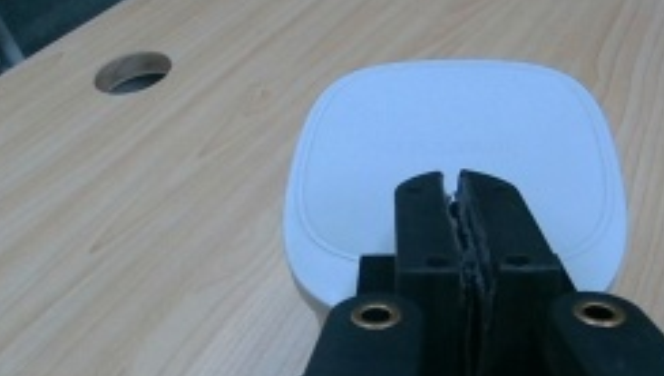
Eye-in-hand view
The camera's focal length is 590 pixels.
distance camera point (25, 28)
81.2 inches
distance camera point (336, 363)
2.6 inches
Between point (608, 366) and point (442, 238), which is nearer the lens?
point (608, 366)
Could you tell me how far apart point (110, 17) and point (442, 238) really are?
18.0 inches
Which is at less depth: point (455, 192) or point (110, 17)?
point (455, 192)
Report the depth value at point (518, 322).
3.0 inches
